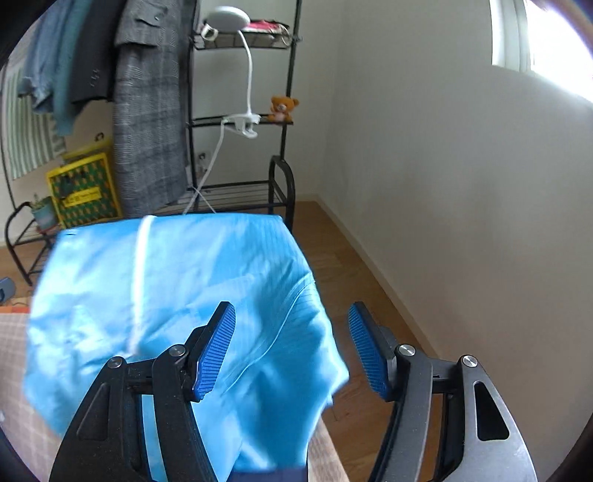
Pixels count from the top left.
From where this photo was taken, how far away is the spot at pixel <281, 342>? Answer: 0.168 m.
From where this photo was taken, how far away is the spot at pixel <403, 293>? Answer: 0.765 m.
From where this photo was taken, how far away is the spot at pixel <257, 347>? Answer: 0.171 m.
